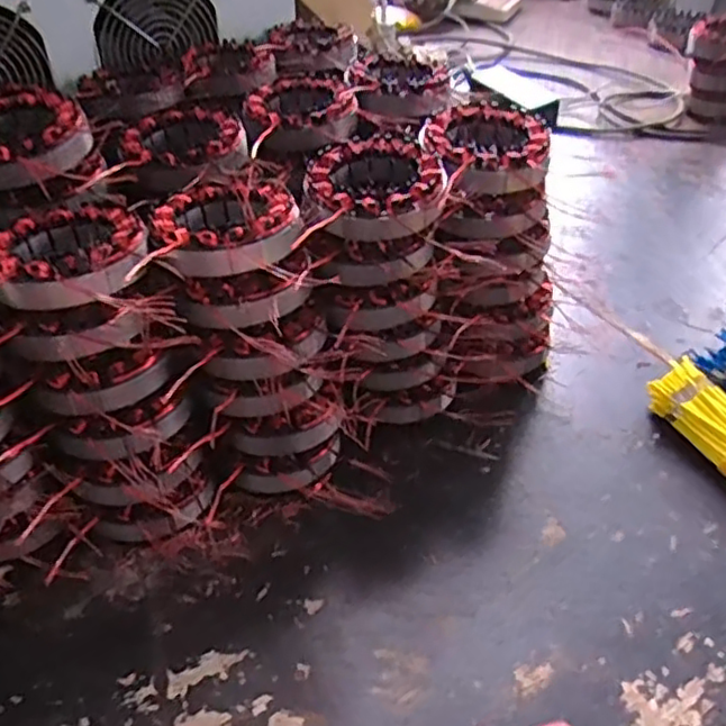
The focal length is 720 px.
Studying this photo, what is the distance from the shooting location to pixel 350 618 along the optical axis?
0.420m

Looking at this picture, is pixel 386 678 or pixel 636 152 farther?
pixel 636 152

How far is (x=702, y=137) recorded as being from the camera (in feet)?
3.137

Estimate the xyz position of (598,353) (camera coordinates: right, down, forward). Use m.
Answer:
(0.195, -0.008, 0.594)

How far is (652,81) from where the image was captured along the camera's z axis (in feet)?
3.604

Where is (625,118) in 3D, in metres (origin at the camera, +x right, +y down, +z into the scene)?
(0.367, -0.342, 1.005)

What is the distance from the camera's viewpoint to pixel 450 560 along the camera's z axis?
449mm

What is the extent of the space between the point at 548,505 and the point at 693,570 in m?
0.094

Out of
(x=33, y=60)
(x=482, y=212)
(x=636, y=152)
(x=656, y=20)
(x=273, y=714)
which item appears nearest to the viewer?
(x=273, y=714)

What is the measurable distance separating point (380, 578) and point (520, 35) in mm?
1202

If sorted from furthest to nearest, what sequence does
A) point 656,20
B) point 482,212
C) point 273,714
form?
point 656,20
point 482,212
point 273,714

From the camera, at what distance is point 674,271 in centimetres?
70.0

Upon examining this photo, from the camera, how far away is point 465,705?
378mm

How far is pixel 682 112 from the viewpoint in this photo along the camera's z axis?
1.007 m

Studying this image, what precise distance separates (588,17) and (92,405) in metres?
1.412

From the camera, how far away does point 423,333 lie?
0.492 meters

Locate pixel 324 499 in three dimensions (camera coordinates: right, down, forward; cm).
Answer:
(-2.6, 9.1, 48.1)

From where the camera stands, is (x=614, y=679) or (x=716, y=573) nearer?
(x=614, y=679)

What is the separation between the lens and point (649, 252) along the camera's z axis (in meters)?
0.724

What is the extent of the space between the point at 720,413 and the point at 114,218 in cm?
42.2

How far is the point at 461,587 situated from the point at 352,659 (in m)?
0.079

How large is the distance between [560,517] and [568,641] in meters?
0.092

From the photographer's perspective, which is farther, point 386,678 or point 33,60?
point 33,60
